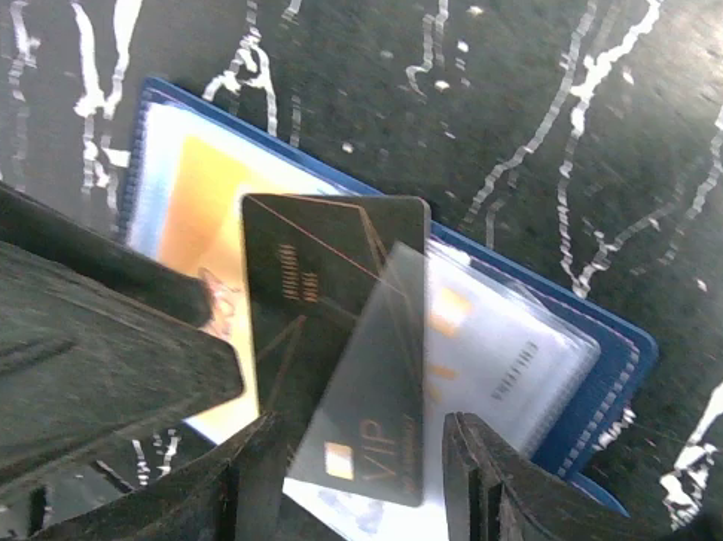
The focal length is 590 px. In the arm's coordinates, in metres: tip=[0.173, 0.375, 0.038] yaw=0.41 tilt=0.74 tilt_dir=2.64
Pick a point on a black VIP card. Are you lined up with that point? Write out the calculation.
Black VIP card: pixel (316, 250)
Spot straight below the gripper: (383, 407)
Offset right in the picture ≈ -0.019 m
Offset up in the picture ≈ 0.041 m
Picture right, in the arm's axes = (cos(yaw), sin(yaw)) = (cos(0.41), sin(0.41)) = (0.917, 0.399)
Picture up, in the arm's axes = (-sin(yaw), cos(yaw)) = (-0.399, 0.917)
Move = offset right × picture right + offset up × picture up = -0.019 × (0.917, 0.399) + 0.041 × (-0.399, 0.917) = (-0.034, 0.030) m
Goal = tip + move = (0.173, 0.375) + (-0.034, 0.030) = (0.139, 0.405) m
Length of the move = √((-0.034)² + 0.030²) = 0.045 m
Lined up (within 0.02 m)? 0.045 ≥ 0.02, so no
